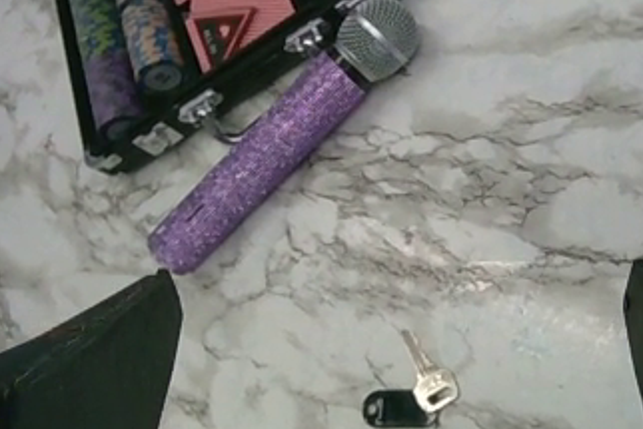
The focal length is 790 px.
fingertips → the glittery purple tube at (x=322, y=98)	382 millimetres.
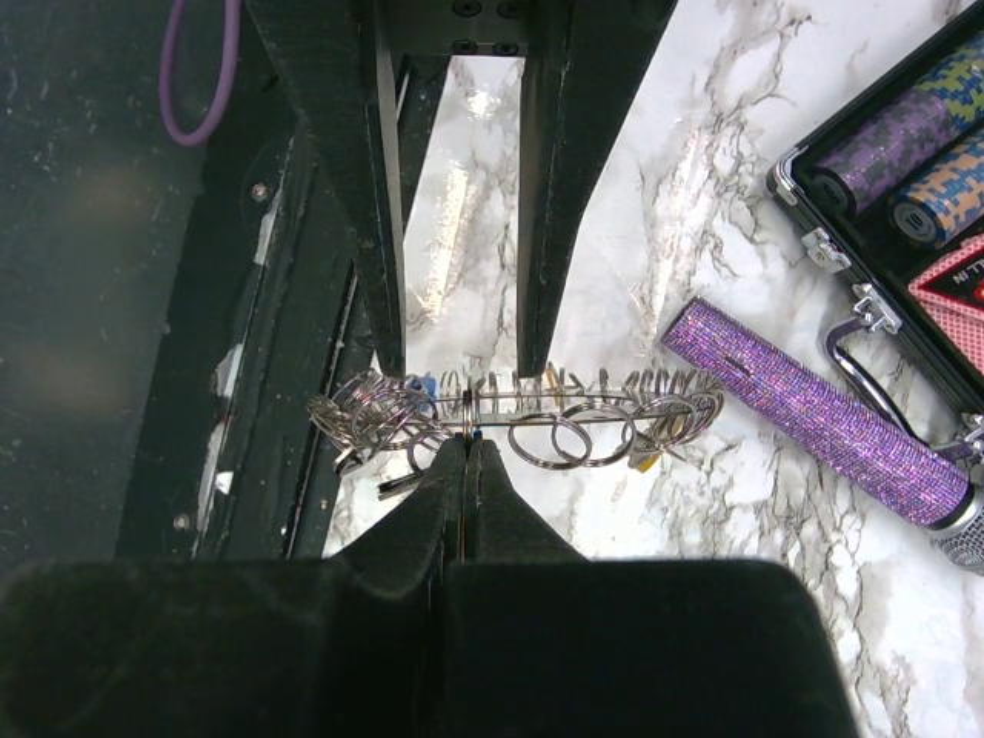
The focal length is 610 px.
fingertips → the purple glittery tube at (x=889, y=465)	295 millimetres.
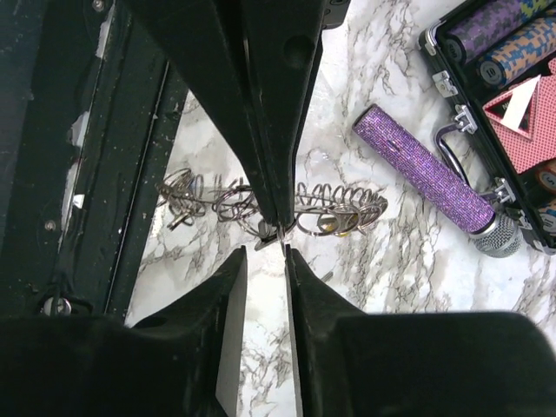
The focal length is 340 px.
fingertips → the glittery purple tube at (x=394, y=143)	261 millimetres.
